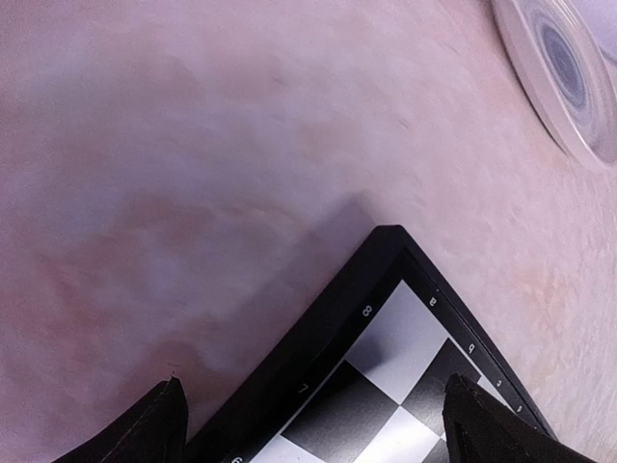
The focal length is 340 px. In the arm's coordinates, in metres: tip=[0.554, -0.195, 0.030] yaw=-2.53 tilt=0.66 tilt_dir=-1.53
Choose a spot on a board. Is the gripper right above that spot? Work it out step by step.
Board: pixel (350, 388)
Going straight down, the gripper lands at: (309, 396)
Offset right in the picture ≈ 0.015 m
Offset up in the picture ≈ 0.000 m
Picture right, in the arm's axes = (cos(yaw), sin(yaw)) = (cos(-2.53), sin(-2.53)) = (-0.819, -0.574)
Picture up, in the arm's axes = (-sin(yaw), cos(yaw)) = (0.574, -0.819)
Move = offset right * picture right + offset up * picture up = 0.015 * (-0.819, -0.574) + 0.000 * (0.574, -0.819) = (-0.012, -0.009) m
Goal = tip + move = (0.554, -0.195) + (-0.012, -0.009) = (0.542, -0.204) m
Distance to move = sqrt((-0.012)^2 + (-0.009)^2) = 0.015 m
Lined up (within 0.02 m)? 0.015 < 0.02, so yes
